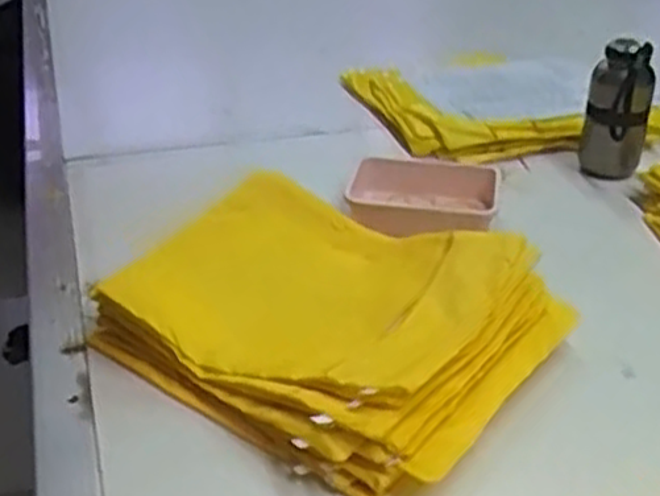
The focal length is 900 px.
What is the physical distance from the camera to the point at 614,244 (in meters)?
1.007

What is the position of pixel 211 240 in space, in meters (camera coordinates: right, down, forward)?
(-0.113, -0.007, 0.856)

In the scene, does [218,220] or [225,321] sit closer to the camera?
[225,321]

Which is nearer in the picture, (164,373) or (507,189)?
(164,373)

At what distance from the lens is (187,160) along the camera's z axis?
1265 millimetres

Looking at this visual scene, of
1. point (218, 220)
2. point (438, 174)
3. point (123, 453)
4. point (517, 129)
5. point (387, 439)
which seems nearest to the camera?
point (387, 439)

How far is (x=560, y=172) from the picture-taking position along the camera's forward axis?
46.56 inches

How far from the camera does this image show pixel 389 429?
674 millimetres

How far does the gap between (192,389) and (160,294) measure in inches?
3.73

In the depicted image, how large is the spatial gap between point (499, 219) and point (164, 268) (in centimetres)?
40.4

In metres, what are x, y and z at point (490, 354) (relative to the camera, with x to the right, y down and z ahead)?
(0.138, 0.091, 0.775)

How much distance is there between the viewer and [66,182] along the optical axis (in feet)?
3.652

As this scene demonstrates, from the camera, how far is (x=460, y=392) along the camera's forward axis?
0.736m

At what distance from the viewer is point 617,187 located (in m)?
1.149

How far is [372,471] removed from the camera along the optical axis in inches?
26.48

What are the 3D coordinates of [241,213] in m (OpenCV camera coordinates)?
(-0.090, -0.035, 0.920)

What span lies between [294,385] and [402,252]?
0.256 meters

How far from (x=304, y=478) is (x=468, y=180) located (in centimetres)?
50.7

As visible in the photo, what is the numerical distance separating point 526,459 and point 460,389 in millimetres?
79

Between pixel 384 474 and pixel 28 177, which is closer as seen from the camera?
pixel 384 474

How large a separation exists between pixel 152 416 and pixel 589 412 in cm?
38.3

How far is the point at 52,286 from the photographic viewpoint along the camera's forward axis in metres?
0.939

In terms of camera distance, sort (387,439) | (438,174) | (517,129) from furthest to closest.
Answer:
(517,129) > (438,174) > (387,439)
